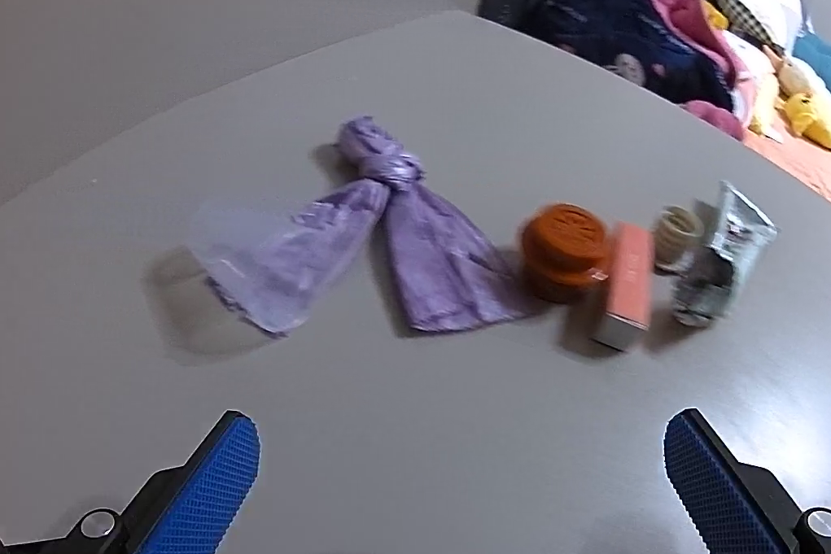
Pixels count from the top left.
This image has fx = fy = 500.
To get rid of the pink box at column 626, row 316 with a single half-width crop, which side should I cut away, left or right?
right

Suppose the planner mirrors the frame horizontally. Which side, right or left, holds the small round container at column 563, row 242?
left

